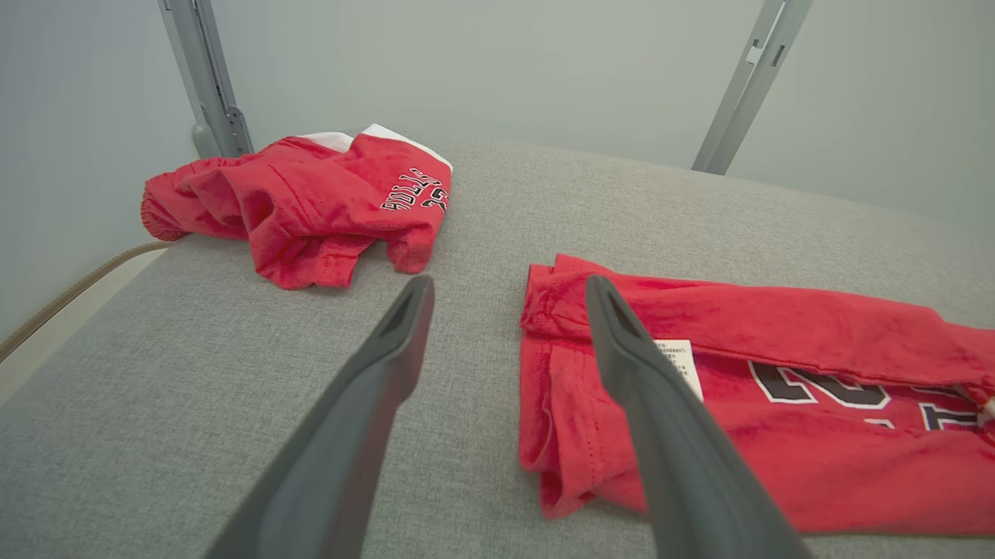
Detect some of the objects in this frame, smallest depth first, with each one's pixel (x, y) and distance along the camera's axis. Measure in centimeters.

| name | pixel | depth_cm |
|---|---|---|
| red jersey | [853, 412] | 20.5 |
| red jersey | [306, 209] | 23.1 |

